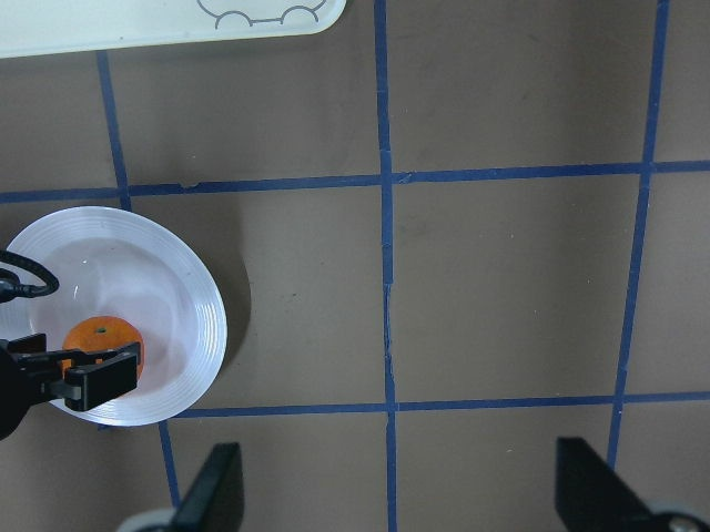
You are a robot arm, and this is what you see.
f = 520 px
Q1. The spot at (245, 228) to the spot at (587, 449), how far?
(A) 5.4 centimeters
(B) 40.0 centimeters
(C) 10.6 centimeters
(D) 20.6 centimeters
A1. (B)

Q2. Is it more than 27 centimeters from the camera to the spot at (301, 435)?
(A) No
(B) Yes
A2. (B)

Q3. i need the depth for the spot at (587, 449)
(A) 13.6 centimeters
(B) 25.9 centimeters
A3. (A)

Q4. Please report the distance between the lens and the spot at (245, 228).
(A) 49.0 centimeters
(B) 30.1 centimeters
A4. (A)

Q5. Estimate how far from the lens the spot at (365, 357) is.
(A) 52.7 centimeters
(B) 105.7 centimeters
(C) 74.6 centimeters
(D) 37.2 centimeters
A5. (A)

